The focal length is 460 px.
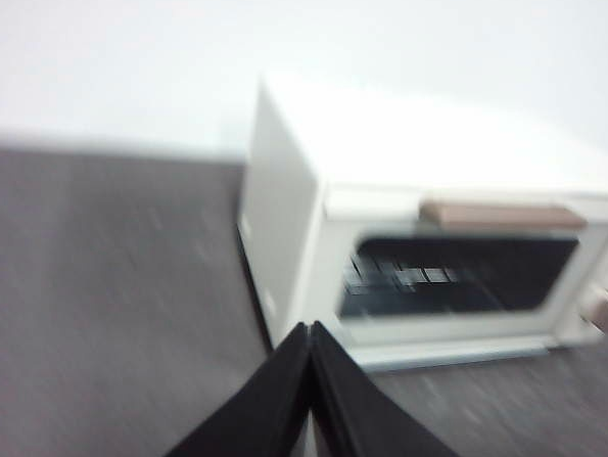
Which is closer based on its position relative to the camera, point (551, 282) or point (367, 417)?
point (367, 417)

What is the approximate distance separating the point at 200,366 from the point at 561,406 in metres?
0.350

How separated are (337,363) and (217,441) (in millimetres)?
30

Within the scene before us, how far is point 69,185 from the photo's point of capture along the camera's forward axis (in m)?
0.623

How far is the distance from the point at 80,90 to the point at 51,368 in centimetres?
44.7

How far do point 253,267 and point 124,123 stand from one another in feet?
1.254

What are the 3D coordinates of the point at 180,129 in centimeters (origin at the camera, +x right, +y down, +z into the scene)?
(-19.7, -15.8, 74.2)

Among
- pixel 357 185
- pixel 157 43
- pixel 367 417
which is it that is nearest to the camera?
pixel 367 417

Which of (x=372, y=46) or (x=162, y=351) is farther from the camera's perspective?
(x=372, y=46)

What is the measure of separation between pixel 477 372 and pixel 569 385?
101mm

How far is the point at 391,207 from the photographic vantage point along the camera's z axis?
1.090 feet

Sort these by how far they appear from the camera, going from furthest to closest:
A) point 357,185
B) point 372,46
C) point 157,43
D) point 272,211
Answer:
point 372,46, point 157,43, point 272,211, point 357,185

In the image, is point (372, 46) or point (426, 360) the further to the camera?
point (372, 46)

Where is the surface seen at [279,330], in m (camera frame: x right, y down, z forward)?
(-0.021, 0.086, 0.393)

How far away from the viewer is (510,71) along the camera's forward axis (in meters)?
0.809

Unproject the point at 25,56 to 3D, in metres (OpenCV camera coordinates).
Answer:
(-0.380, -0.234, 0.637)

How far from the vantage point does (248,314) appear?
47.9 centimetres

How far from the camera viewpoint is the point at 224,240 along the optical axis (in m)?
0.585

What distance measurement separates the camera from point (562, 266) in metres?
0.429

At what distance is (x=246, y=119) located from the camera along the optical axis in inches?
29.93

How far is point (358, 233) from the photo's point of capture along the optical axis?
0.341 metres

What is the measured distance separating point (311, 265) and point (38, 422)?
0.227m

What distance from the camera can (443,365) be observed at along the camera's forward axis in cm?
47.5
